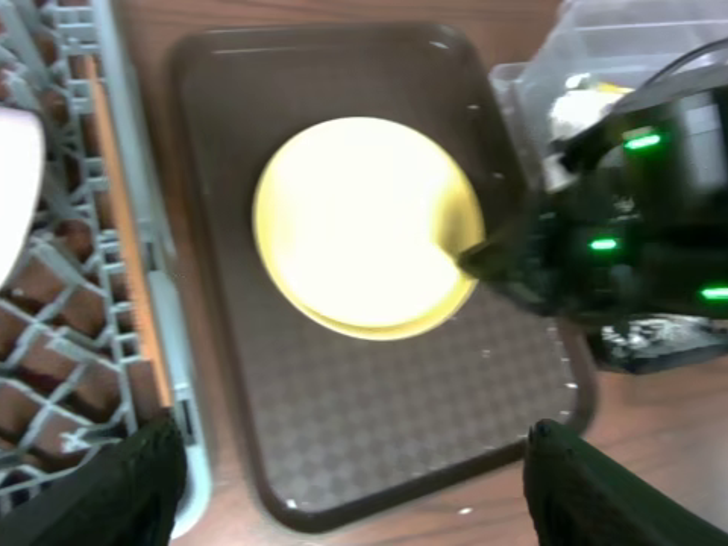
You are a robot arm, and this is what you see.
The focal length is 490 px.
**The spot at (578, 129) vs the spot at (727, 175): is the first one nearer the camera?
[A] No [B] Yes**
A

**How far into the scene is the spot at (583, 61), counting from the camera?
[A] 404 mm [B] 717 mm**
A

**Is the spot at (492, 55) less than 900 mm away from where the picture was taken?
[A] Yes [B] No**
A

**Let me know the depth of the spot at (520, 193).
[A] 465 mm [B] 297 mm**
A

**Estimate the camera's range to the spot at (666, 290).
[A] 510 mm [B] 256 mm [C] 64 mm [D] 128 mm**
B

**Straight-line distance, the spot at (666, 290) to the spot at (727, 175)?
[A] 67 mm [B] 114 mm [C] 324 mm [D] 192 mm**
A

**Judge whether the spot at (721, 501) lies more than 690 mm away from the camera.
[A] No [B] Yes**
A

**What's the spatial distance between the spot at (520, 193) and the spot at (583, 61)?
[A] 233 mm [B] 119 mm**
B

